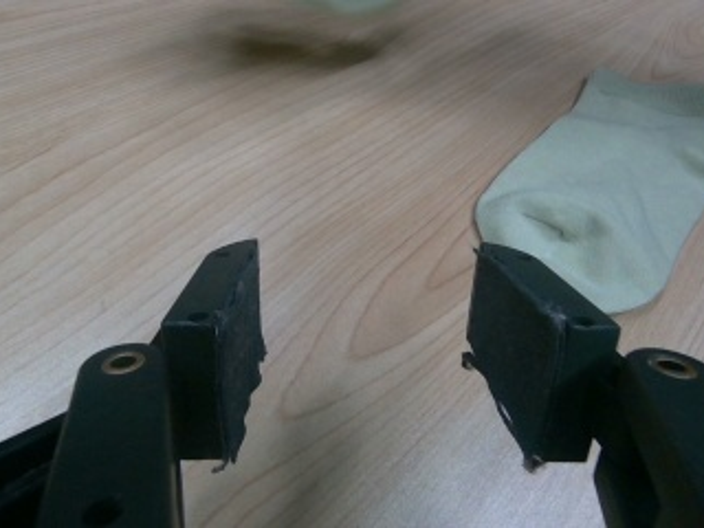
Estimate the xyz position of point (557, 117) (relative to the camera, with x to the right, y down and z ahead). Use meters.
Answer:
(0.106, -0.075, 0.252)

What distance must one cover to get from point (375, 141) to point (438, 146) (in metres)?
0.030

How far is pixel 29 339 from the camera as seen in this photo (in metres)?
0.127

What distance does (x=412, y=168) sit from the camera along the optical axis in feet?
0.669

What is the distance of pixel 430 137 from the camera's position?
220mm

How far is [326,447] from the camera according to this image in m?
0.128

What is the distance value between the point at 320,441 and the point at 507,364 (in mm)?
61

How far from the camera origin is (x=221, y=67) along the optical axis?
22.0 centimetres

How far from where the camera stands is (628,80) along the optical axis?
0.897ft

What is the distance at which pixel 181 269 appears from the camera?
151 mm

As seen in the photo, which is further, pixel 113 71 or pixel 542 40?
pixel 542 40

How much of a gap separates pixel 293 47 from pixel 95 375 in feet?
0.723

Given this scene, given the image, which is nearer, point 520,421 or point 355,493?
point 520,421

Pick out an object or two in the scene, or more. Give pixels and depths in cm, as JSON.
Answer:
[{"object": "flat sock", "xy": [617, 207], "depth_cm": 19.8}]

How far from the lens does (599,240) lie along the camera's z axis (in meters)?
0.192

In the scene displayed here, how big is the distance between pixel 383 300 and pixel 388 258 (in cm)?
1.8

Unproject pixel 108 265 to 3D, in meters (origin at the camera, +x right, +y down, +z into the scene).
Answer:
(-0.077, 0.000, 0.146)

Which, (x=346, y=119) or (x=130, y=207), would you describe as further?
(x=346, y=119)
